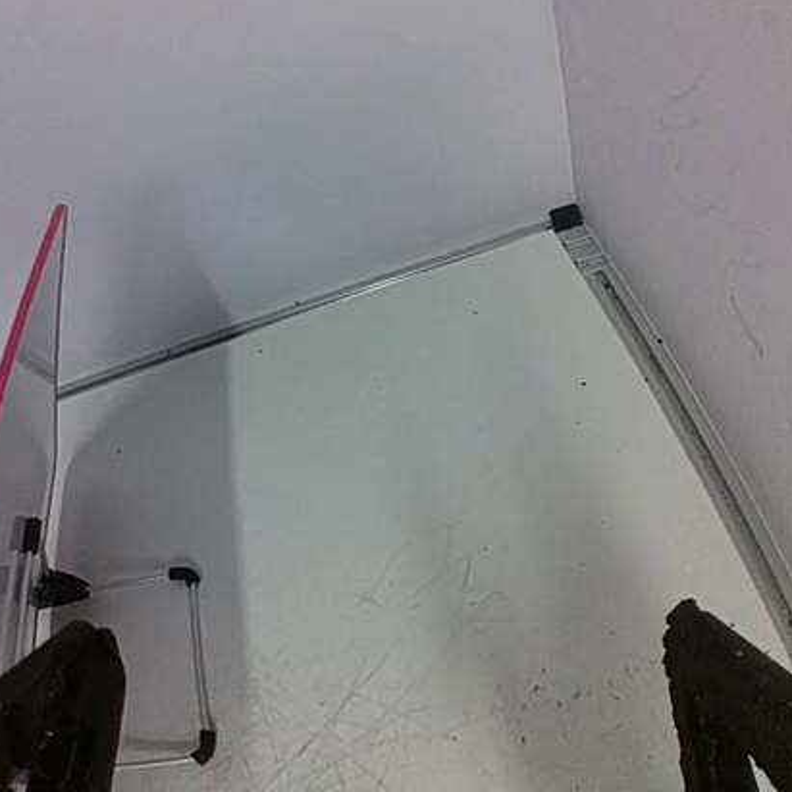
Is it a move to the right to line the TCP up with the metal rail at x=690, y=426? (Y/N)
Y
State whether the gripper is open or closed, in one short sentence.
The gripper is open.
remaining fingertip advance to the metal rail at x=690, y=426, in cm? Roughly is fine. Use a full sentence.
The forward distance from the fingertips along the gripper's pointing direction to the metal rail at x=690, y=426 is 31 cm.
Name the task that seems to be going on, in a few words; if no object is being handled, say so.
No object being handled; task unclear
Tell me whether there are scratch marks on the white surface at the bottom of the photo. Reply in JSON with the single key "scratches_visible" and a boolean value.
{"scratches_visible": true}
